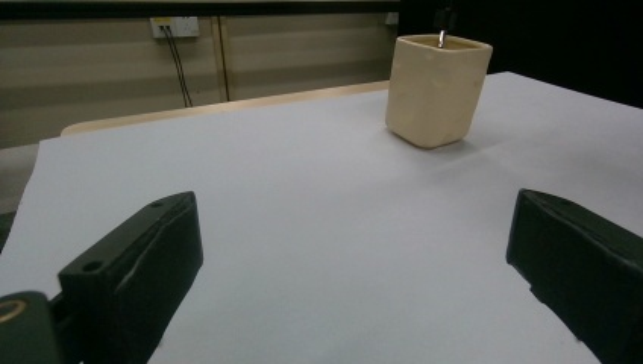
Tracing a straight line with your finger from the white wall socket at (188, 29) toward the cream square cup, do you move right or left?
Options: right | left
right
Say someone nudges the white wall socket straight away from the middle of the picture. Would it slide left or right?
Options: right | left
left
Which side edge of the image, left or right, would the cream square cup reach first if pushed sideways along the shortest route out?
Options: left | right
right
